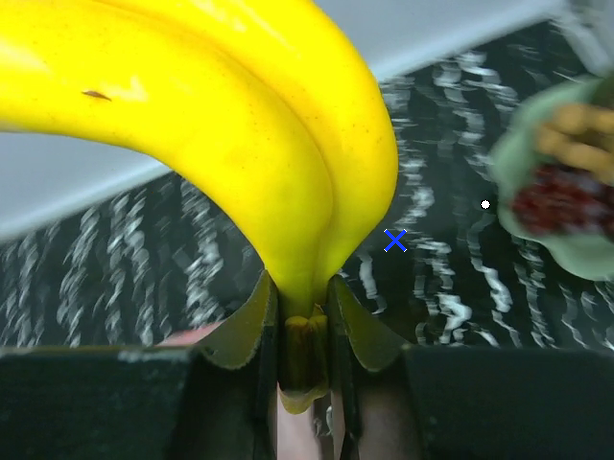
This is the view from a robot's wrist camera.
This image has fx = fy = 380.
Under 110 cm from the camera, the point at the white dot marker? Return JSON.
{"answer": true}
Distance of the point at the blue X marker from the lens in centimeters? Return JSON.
{"answer_cm": 49.0}
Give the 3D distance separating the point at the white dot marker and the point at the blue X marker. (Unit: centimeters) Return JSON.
{"answer_cm": 11.8}
